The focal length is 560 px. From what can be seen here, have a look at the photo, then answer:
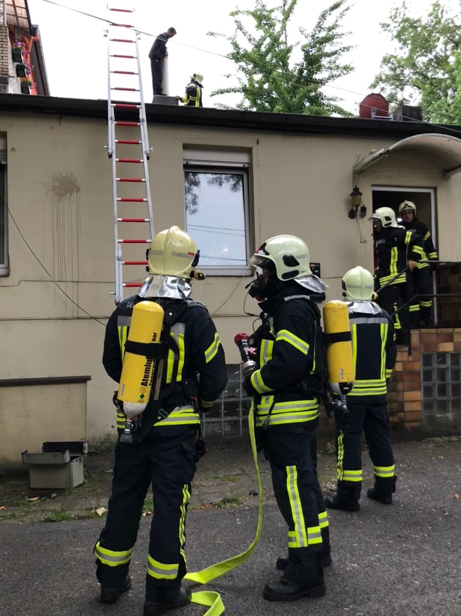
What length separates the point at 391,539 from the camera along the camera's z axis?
155 inches

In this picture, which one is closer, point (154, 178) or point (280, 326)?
point (280, 326)

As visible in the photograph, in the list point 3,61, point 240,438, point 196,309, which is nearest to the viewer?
point 196,309

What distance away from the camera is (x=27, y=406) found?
5.74 meters

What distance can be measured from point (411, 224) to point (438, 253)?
0.72m

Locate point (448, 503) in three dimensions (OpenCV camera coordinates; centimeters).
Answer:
(183, 164, 466)

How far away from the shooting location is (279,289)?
136 inches

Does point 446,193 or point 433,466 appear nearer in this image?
point 433,466

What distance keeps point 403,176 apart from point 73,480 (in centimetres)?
565

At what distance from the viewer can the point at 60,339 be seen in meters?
6.28

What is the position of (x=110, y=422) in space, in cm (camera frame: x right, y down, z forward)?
(-135, 129, 635)

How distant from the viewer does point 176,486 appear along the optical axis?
2928mm

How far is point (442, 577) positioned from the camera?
10.9 feet

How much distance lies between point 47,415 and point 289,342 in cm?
352

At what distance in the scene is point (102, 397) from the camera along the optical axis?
637 cm

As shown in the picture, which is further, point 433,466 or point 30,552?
point 433,466

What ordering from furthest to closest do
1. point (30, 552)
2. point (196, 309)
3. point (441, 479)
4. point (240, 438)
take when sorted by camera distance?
point (240, 438) > point (441, 479) > point (30, 552) > point (196, 309)

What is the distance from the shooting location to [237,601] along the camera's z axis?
3094mm

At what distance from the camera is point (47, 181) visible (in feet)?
20.9

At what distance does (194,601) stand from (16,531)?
1875mm

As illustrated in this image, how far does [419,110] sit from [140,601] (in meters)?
8.11

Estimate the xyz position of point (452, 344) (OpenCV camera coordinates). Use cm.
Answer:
(274, 44, 687)

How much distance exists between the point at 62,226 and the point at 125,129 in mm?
1366
